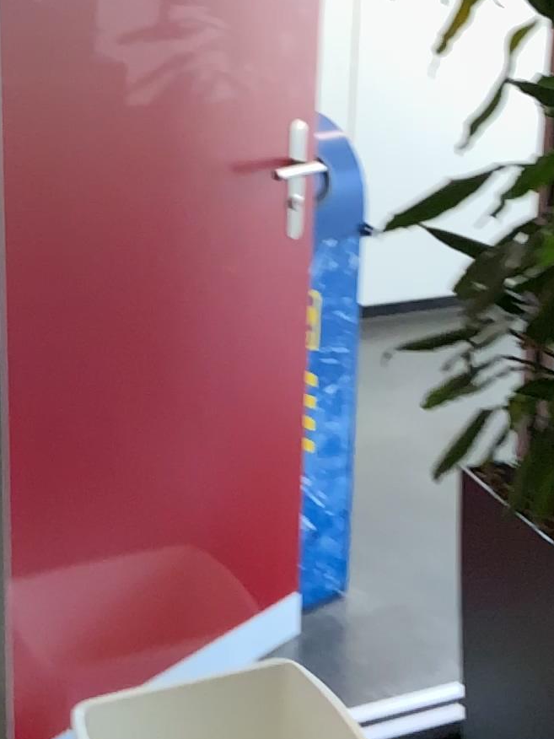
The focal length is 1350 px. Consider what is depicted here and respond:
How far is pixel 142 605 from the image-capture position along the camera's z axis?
255cm

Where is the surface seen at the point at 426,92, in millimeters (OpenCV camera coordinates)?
(517, -952, 4619)

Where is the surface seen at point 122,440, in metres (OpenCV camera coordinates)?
(-0.27, 0.12, 2.40)

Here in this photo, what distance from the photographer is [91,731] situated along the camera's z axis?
219 centimetres

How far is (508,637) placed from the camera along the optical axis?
2.02m

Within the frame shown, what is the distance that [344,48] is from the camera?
4.60 m

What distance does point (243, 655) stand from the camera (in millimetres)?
2778

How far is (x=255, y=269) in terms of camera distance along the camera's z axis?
2.57 m

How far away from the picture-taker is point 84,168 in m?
2.16

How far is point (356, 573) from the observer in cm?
327

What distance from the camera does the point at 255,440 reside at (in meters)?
2.71

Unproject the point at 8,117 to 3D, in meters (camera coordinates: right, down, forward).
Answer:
(-0.41, -0.38, 2.01)
